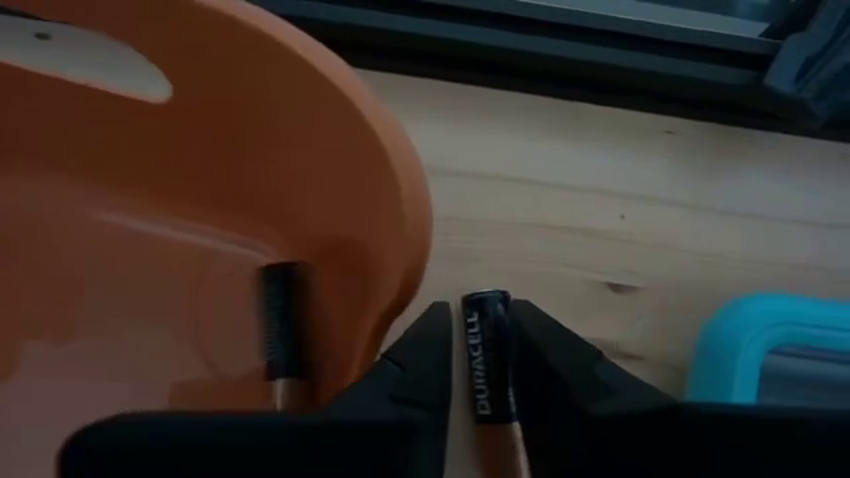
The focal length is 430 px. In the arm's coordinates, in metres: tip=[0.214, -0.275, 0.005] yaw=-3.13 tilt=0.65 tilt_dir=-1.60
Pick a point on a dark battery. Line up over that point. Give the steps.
Dark battery: pixel (485, 359)
Spot straight below the gripper: (465, 317)
Gap right in the image ≈ 0.005 m
Gap up in the image ≈ -0.011 m
Image right, in the arm's axes = (cos(yaw), sin(yaw)) = (cos(-3.13), sin(-3.13)) = (-1.000, -0.012)
Image up, in the arm's axes = (-sin(yaw), cos(yaw)) = (0.012, -1.000)
Move = gap right × image right + gap up × image up = 0.005 × (-1.000, -0.012) + (-0.011) × (0.012, -1.000) = (-0.005, 0.011) m
New position = tip + move = (0.214, -0.275) + (-0.005, 0.011) = (0.209, -0.264) m
Length of the move = √((-0.005)² + 0.011²) = 0.012 m
Already lined up (within 0.02 m)? 0.012 < 0.02, so yes
